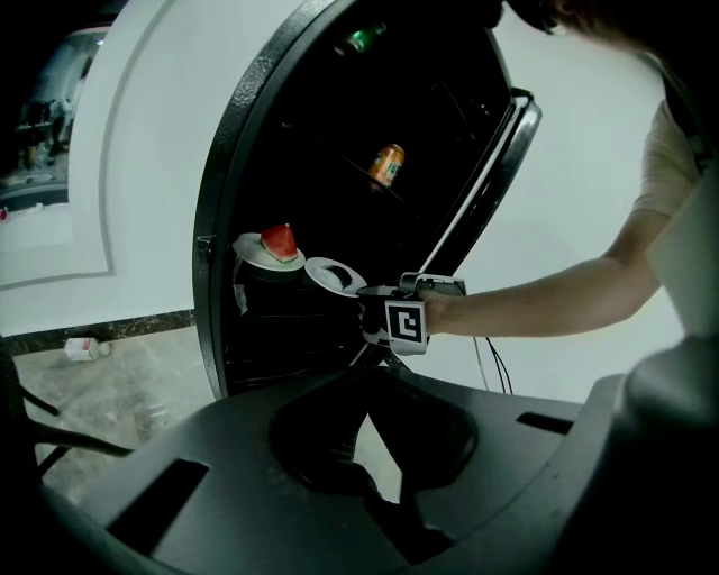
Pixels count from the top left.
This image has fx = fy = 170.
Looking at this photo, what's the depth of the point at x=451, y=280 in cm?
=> Estimated at 24.3 cm.
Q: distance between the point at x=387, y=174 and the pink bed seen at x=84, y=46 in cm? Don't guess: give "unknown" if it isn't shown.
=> unknown
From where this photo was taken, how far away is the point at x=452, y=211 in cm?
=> About 28.7 cm.
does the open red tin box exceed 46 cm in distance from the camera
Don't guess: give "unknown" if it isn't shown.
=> unknown
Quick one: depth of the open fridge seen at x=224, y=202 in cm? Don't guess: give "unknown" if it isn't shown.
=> I'd say 11.2 cm.
